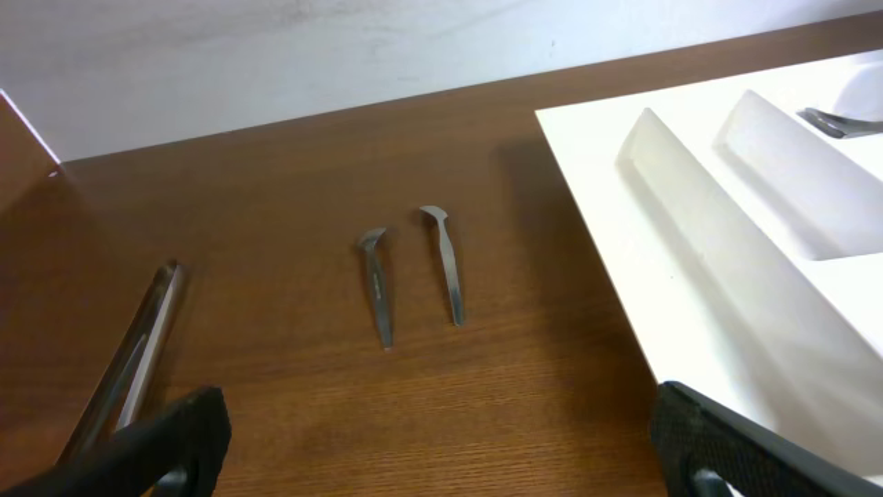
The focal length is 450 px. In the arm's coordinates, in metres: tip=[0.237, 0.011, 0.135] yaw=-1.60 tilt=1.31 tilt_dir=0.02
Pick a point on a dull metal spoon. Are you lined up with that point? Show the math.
Dull metal spoon: at (369, 239)
Where the gripper would land if lowered vertically: below the image
Gap right in the image ≈ -0.087 m
Gap up in the image ≈ 0.239 m
Image right, in the arm's axes = (cos(yaw), sin(yaw)) = (cos(-1.60), sin(-1.60)) = (-0.029, -1.000)
Image up, in the arm's axes = (-sin(yaw), cos(yaw)) = (1.000, -0.029)
Move = gap right × image right + gap up × image up = -0.087 × (-0.029, -1.000) + 0.239 × (1.000, -0.029) = (0.242, 0.080) m
New position = tip + move = (0.237, 0.011) + (0.242, 0.080) = (0.479, 0.091) m
Distance to move = √(0.242² + 0.080²) = 0.255 m
Lined up (within 0.02 m)? 0.255 ≥ 0.02, so no
